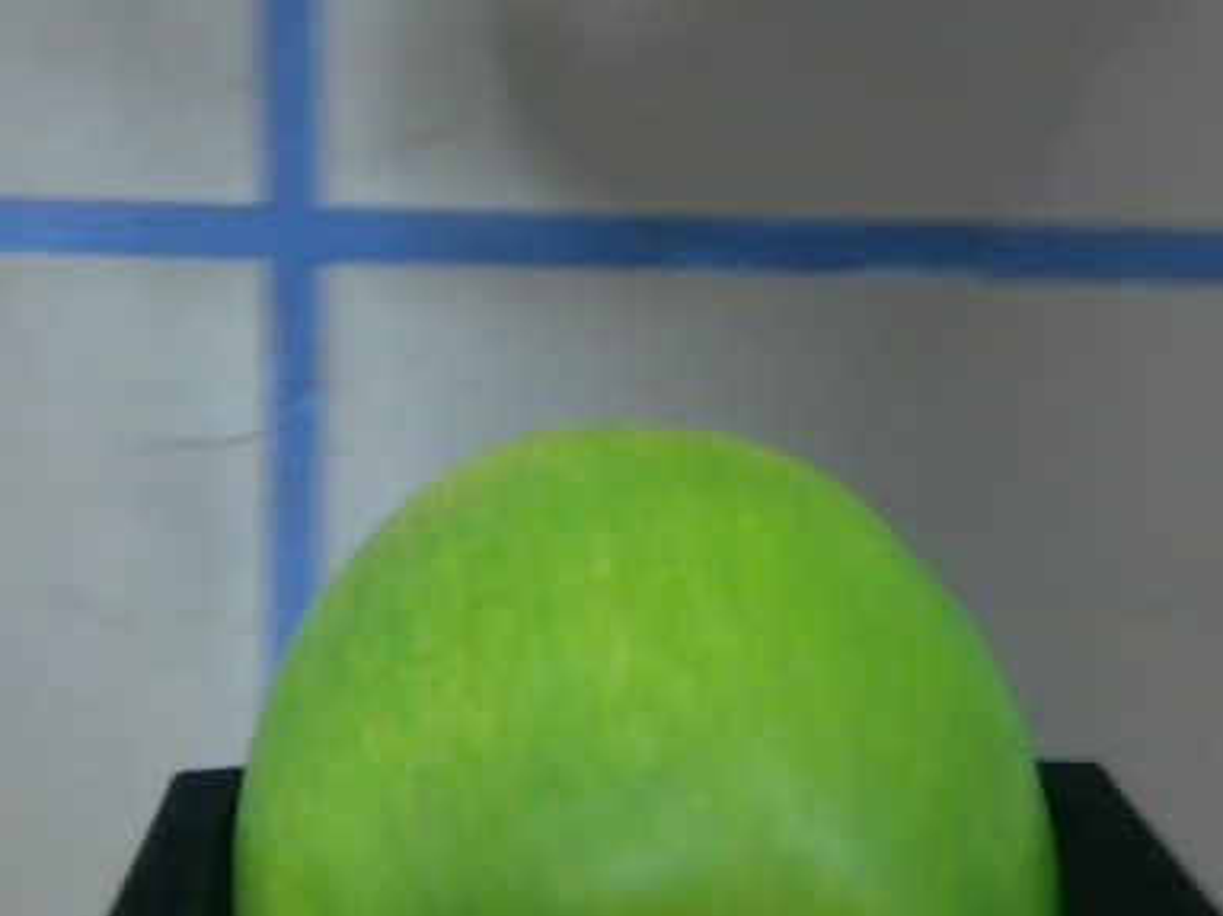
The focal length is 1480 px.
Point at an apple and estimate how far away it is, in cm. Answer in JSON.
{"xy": [640, 754], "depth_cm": 13.8}
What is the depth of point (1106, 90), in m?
0.24
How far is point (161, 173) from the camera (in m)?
0.25
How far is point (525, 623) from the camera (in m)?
0.14
